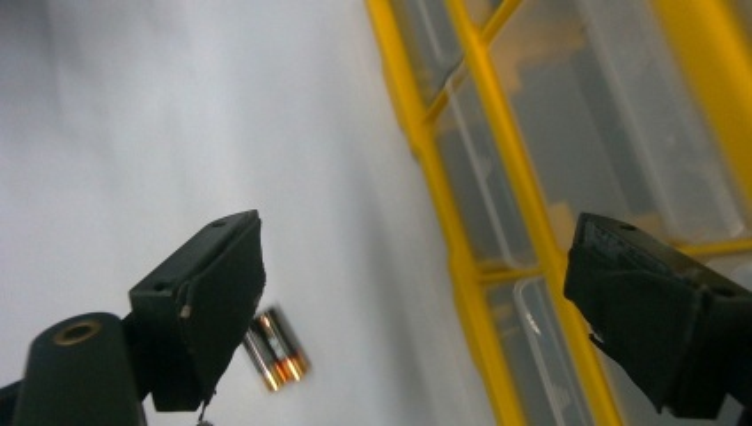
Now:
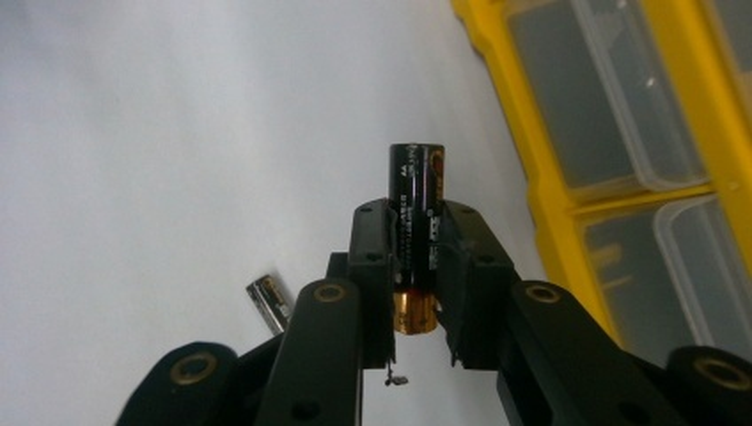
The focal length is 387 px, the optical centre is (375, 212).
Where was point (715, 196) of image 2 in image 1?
[542, 277]
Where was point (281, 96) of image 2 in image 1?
[262, 180]
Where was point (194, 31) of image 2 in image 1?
[197, 125]
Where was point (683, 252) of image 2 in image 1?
[530, 311]
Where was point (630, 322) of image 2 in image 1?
[513, 360]
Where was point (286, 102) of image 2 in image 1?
[266, 184]
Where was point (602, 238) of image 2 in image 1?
[494, 299]
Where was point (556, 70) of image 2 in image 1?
[463, 179]
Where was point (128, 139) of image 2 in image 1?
[135, 207]
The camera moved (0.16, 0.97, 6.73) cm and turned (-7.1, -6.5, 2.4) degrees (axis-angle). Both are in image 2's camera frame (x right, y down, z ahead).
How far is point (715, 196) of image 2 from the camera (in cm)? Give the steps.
Same point in image 1: (542, 277)
Lens distortion: small
Without the rotation = (542, 277) rotated by (7.1, 6.5, -2.4) degrees = (596, 222)
Shift in x = 596 − 715 = -119 px
Pixels from centre = 596 − 375 = 221 px
Depth = (focal length × move right − pixels from centre × move ahead) ÷ shift = (387 × 0.16 − 221 × 6.73) ÷ (-119) = (61.92 − 1487.33) ÷ (-119) = -1425.41 ÷ (-119) = 12.0 cm
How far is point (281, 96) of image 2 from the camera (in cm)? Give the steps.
Same point in image 1: (262, 180)
Lens distortion: small
Without the rotation = (262, 180) rotated by (7.1, 6.5, -2.4) degrees = (305, 136)
Shift in y = 136 − 96 = 40 px
Pixels from centre = 136 − 212 = -76 px
Depth = (focal length × move down − pixels from centre × move ahead) ÷ shift = (387 × 0.97 − (-76) × 6.73) ÷ 40 = (375.39 − (-511.48)) ÷ 40 = 886.87 ÷ 40 = 22.2 cm
